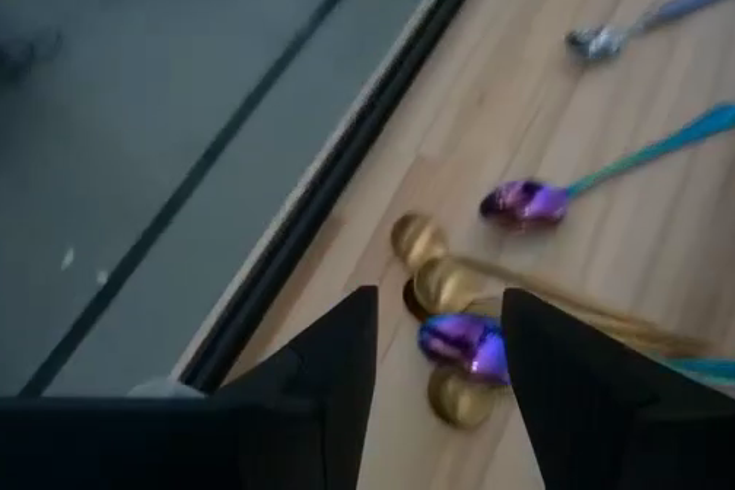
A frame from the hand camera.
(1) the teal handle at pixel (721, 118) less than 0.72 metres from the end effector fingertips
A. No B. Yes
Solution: B
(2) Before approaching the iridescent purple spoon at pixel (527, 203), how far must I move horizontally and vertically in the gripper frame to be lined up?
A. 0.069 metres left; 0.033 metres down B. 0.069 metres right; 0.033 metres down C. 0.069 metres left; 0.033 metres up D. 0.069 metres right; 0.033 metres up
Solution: B
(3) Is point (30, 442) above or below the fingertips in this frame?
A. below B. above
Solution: A
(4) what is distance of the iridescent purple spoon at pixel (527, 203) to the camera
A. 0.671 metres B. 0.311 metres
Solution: B
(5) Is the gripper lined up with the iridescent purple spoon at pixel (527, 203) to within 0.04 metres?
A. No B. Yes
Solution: A
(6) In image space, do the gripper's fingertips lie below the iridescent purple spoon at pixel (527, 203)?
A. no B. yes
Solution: B
